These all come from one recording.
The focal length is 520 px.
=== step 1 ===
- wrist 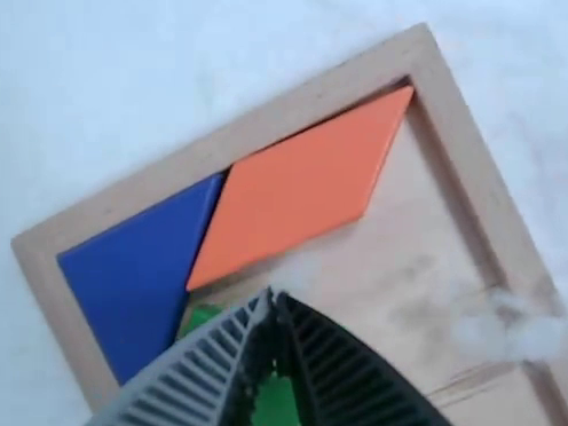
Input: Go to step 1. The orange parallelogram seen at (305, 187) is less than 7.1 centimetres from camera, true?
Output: No
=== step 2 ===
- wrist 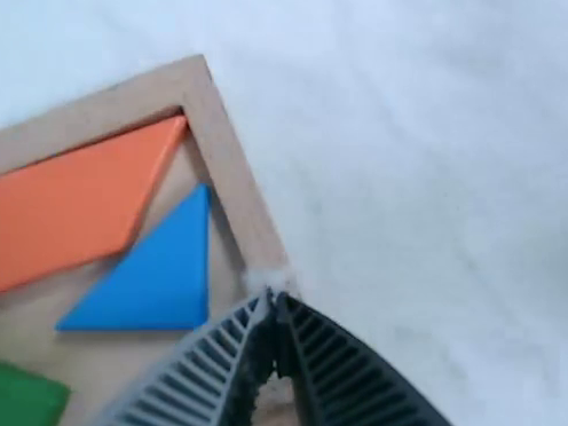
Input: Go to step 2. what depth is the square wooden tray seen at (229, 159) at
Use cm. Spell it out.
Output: Fifteen centimetres
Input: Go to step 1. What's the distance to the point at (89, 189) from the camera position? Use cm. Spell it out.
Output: Fifteen centimetres
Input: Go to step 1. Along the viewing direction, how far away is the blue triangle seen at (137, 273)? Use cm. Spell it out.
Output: Fifteen centimetres
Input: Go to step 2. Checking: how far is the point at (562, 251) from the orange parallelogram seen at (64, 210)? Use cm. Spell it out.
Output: Fourteen centimetres
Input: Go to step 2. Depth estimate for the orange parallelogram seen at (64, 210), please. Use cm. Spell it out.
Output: Fourteen centimetres
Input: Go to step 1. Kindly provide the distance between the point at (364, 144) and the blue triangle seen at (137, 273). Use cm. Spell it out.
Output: Seven centimetres
